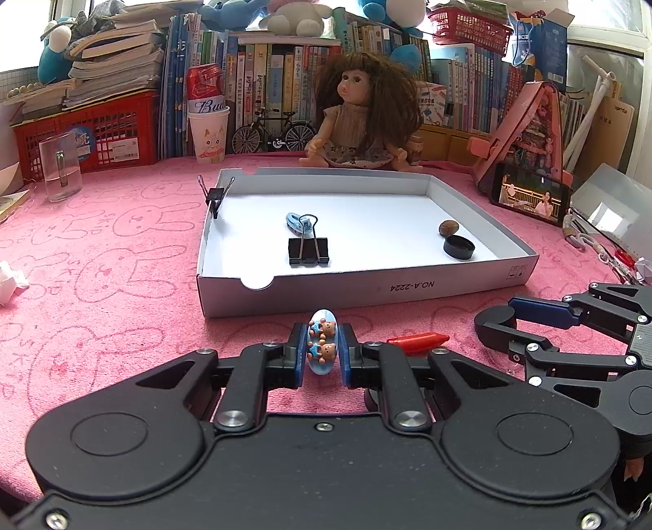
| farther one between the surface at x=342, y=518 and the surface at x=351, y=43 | surface at x=351, y=43 |
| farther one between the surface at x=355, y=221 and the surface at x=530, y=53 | surface at x=530, y=53 |
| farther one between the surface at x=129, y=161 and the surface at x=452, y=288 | surface at x=129, y=161 |
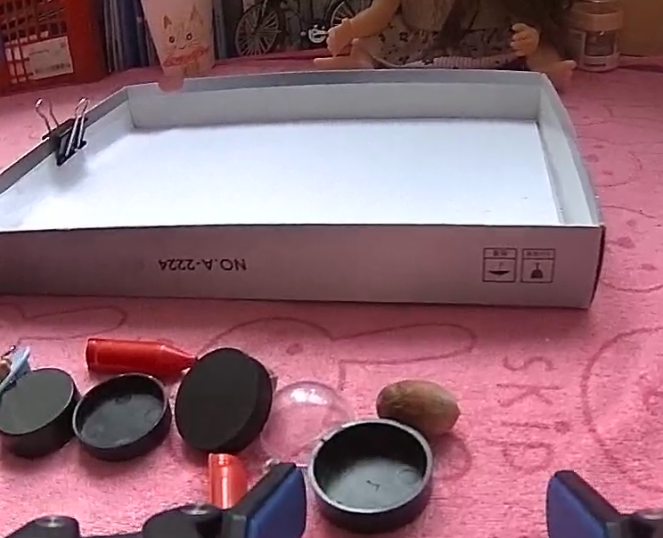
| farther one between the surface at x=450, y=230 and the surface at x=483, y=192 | surface at x=483, y=192 |
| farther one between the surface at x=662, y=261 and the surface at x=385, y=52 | surface at x=385, y=52 |
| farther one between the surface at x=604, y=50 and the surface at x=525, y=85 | surface at x=604, y=50 |
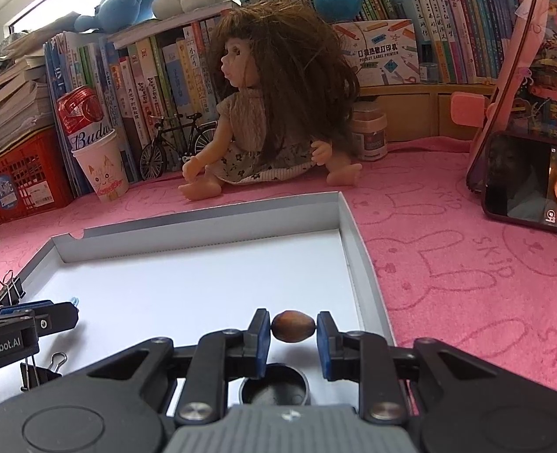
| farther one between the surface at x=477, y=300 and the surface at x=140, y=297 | surface at x=140, y=297 |
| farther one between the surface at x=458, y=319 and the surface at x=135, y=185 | surface at x=135, y=185 |
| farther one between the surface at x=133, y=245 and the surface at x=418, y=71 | surface at x=418, y=71 |
